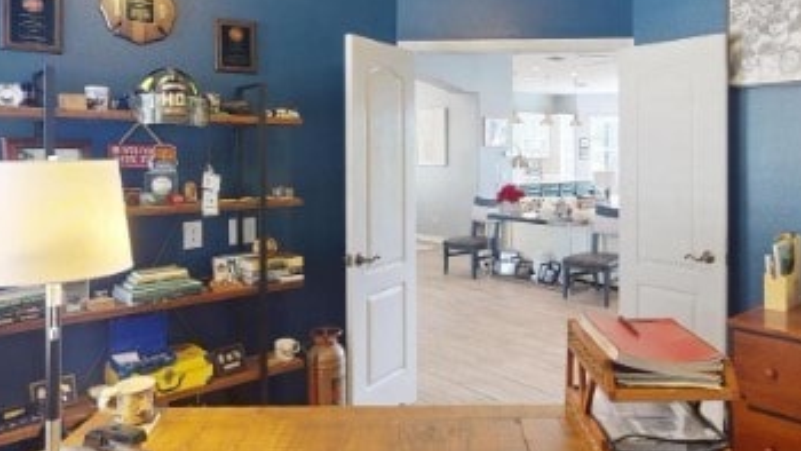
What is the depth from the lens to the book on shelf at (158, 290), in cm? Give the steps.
Edge pixels: (114, 296), (203, 287)
Actual size across the line of sight ≈ 35.4 cm
Size in the image = √((203 − 114)² + (296 − 287)²) = 89 px
Focal length ≈ 610 px
Distance = focal length × actual size / size in the image = 610 × 35.4 / 89 = 242.6 cm
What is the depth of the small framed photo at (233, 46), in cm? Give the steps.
Edge pixels: (236, 19), (236, 73)
Actual size across the line of sight ≈ 26.4 cm
Size in the image = 73 − 19 = 54 px
Distance = focal length × actual size / size in the image = 610 × 26.4 / 54 = 298.2 cm
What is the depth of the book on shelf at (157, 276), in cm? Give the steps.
Edge pixels: (124, 278), (188, 270)
Actual size across the line of sight ≈ 26.1 cm
Size in the image = √((188 − 124)² + (278 − 270)²) = 64 px
Distance = focal length × actual size / size in the image = 610 × 26.1 / 64 = 248.8 cm
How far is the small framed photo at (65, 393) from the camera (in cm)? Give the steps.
Edge pixels: (27, 392), (77, 392)
Actual size across the line of sight ≈ 19.0 cm
Size in the image = 77 − 27 = 50 px
Distance = focal length × actual size / size in the image = 610 × 19.0 / 50 = 231.8 cm
